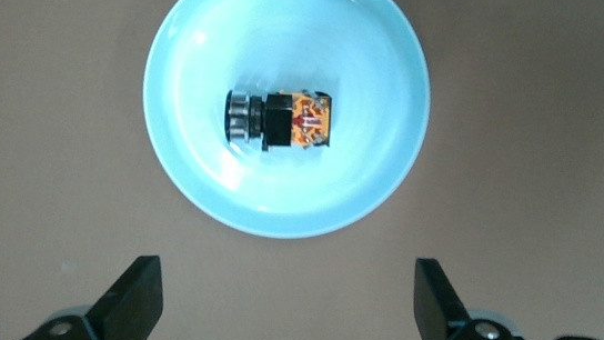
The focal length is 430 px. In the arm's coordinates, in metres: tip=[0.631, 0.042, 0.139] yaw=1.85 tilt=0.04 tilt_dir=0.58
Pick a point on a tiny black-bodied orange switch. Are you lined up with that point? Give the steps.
Tiny black-bodied orange switch: pixel (279, 122)
Where the gripper would land: (297, 183)
Gap right in the image ≈ -0.010 m
Gap up in the image ≈ 0.046 m
Image right, in the arm's axes = (cos(yaw), sin(yaw)) = (cos(1.85), sin(1.85)) = (-0.276, 0.961)
Image up, in the arm's axes = (-sin(yaw), cos(yaw)) = (-0.961, -0.276)
Move = gap right · image right + gap up · image up = -0.010 · (-0.276, 0.961) + 0.046 · (-0.961, -0.276) = (-0.041, -0.022) m
Target = tip + move = (0.631, 0.042) + (-0.041, -0.022) = (0.590, 0.020) m
Distance to move = √((-0.041)² + (-0.022)²) = 0.047 m
Lined up (within 0.02 m)? 0.047 ≥ 0.02, so no
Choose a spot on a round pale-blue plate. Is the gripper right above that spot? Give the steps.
Round pale-blue plate: pixel (182, 37)
Where the gripper would land: (297, 183)
Gap right in the image ≈ -0.072 m
Gap up in the image ≈ 0.101 m
Image right, in the arm's axes = (cos(yaw), sin(yaw)) = (cos(1.85), sin(1.85)) = (-0.276, 0.961)
Image up, in the arm's axes = (-sin(yaw), cos(yaw)) = (-0.961, -0.276)
Move = gap right · image right + gap up · image up = -0.072 · (-0.276, 0.961) + 0.101 · (-0.961, -0.276) = (-0.077, -0.097) m
Target = tip + move = (0.631, 0.042) + (-0.077, -0.097) = (0.554, -0.055) m
Distance to move = √((-0.077)² + (-0.097)²) = 0.124 m
Lined up (within 0.02 m)? 0.124 ≥ 0.02, so no
